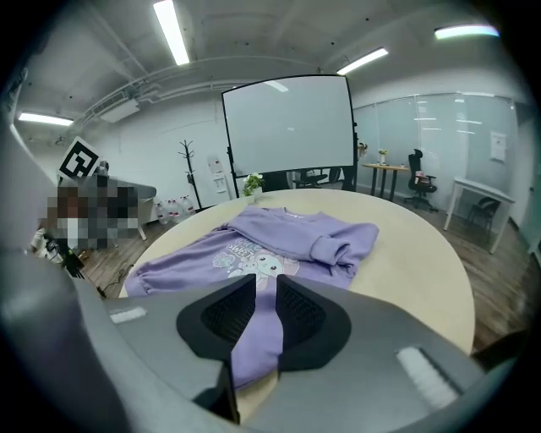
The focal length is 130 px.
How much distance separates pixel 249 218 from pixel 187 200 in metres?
2.887

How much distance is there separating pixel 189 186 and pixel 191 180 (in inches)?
5.89

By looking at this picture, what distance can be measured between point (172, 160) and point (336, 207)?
10.908 feet

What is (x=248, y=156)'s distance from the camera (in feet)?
3.807

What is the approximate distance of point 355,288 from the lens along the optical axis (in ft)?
0.532

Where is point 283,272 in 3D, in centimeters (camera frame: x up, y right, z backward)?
(-10.8, 2.8, -21.6)

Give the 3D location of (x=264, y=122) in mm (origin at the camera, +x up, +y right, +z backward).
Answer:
(814, -33, -1006)

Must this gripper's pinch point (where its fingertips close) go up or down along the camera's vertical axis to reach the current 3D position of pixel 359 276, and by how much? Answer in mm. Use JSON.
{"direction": "down", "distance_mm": 57}

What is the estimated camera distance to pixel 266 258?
10.26 inches

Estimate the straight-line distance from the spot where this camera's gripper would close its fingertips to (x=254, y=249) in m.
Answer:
0.193

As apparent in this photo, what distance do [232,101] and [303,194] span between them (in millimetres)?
1113

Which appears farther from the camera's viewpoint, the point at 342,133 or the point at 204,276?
the point at 342,133

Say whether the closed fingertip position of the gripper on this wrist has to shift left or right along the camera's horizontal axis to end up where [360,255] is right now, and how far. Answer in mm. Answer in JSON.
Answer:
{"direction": "right", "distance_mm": 176}

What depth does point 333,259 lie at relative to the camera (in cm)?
18.6

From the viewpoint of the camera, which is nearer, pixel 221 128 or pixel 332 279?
pixel 332 279

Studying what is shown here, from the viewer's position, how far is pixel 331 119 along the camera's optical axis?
90.8 centimetres

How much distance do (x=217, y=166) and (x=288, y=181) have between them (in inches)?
71.96

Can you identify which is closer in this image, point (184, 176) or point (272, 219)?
point (272, 219)

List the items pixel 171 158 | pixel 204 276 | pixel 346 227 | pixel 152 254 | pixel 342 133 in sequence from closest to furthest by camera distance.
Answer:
pixel 204 276
pixel 346 227
pixel 152 254
pixel 342 133
pixel 171 158

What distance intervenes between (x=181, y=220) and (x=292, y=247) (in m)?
3.123

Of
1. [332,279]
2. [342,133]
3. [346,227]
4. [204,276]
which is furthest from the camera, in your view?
[342,133]

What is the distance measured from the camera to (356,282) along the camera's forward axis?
0.173m

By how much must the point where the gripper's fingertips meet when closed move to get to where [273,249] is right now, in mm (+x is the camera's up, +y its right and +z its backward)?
(-27, 19, -165)

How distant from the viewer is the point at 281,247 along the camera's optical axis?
0.264 m

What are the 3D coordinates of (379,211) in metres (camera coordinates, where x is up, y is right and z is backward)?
(0.004, 0.399, -0.374)

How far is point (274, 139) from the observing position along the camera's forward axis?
3.495 ft

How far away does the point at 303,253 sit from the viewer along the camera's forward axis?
22.3 centimetres
